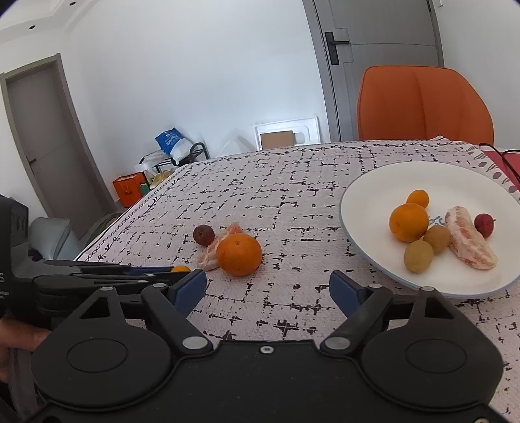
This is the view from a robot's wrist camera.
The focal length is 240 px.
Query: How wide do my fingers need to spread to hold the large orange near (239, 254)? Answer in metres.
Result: 0.043
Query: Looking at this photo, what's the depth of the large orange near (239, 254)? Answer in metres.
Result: 0.218
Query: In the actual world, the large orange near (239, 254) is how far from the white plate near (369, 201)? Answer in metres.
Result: 0.147
